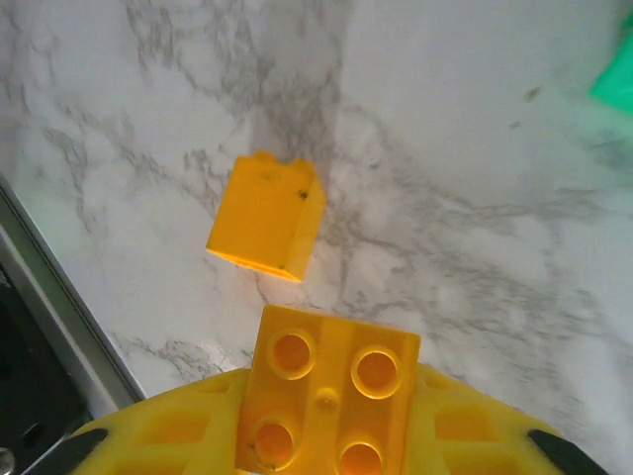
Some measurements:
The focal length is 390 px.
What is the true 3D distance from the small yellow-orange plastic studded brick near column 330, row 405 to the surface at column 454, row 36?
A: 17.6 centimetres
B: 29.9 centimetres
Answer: A
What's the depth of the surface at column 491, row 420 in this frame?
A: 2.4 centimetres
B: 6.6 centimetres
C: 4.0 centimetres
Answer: B
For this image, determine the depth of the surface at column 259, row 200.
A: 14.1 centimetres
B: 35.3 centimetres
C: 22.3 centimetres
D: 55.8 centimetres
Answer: A
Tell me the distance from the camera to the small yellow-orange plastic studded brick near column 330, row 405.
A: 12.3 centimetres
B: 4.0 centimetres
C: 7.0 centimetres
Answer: C
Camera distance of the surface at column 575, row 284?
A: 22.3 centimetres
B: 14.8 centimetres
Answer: B
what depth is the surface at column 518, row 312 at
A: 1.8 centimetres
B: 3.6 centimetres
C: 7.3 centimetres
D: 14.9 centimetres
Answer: D
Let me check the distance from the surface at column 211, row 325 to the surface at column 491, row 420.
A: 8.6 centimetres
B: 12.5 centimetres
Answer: B
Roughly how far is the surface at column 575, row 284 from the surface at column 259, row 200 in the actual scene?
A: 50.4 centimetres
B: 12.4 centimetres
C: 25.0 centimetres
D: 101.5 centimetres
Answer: B
